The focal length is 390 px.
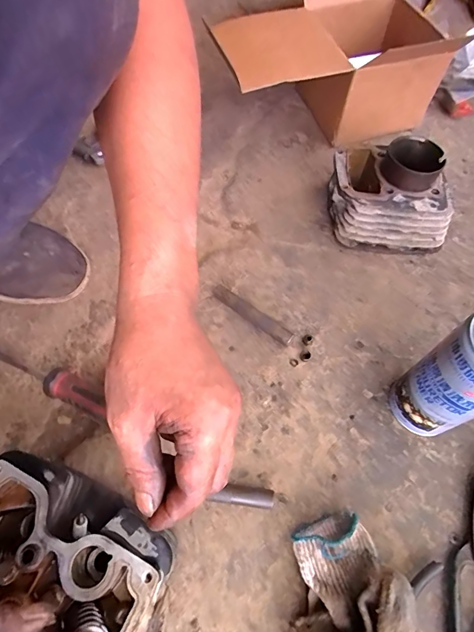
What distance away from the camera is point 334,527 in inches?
13.73

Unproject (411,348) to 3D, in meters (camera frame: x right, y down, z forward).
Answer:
(0.200, 0.037, 0.443)

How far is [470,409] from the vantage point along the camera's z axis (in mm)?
311

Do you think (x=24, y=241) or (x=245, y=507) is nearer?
(x=245, y=507)

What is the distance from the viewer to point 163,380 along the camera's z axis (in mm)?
218

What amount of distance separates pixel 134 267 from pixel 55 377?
0.20 metres

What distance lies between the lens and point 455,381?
11.69 inches

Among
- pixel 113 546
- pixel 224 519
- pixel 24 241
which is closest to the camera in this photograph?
pixel 113 546

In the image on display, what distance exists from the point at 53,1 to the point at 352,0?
1.874 ft

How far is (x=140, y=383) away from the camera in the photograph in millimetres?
218

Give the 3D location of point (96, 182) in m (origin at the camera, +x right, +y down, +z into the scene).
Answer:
(-0.204, -0.194, 0.559)

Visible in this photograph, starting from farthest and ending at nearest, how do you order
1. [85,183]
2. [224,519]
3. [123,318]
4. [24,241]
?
[85,183] → [24,241] → [224,519] → [123,318]

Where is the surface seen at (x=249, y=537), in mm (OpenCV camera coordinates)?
(11, 199, 346)

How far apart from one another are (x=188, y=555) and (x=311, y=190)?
47.7 cm

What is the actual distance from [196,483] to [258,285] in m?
0.29

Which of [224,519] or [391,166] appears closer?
[224,519]

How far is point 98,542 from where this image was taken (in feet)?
0.88

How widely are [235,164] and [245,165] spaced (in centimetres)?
1.5

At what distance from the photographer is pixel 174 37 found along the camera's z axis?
0.27 meters

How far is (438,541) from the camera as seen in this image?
35.2 cm

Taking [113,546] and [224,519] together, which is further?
[224,519]

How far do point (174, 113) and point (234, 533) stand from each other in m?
0.35

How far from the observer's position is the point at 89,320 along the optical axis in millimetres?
451
